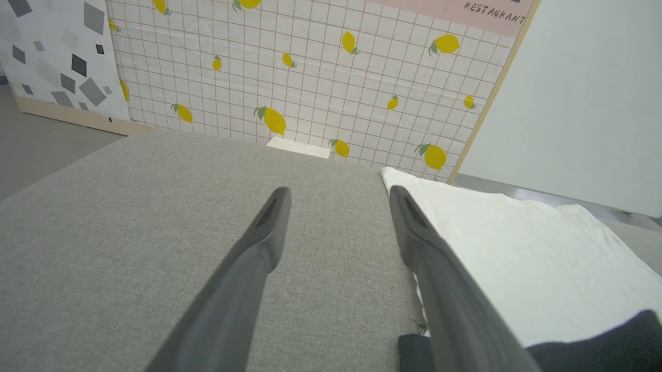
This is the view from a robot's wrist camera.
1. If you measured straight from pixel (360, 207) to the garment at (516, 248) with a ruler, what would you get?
As the crow flies, pixel (360, 207) to the garment at (516, 248) is 0.197 metres.
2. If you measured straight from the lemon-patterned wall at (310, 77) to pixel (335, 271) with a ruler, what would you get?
As the crow flies, the lemon-patterned wall at (310, 77) to pixel (335, 271) is 0.737 metres.
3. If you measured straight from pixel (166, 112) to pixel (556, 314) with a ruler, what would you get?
As the crow flies, pixel (166, 112) to pixel (556, 314) is 1.182 metres.
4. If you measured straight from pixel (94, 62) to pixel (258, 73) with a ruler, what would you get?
As the crow flies, pixel (94, 62) to pixel (258, 73) is 0.617 metres.
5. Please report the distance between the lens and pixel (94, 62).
Looking through the camera, pixel (94, 62) is about 0.883 metres away.
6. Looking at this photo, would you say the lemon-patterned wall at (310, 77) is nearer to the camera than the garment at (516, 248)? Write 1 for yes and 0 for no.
0
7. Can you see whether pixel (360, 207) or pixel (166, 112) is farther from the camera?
Between pixel (360, 207) and pixel (166, 112), the one lying at greater depth is pixel (166, 112).
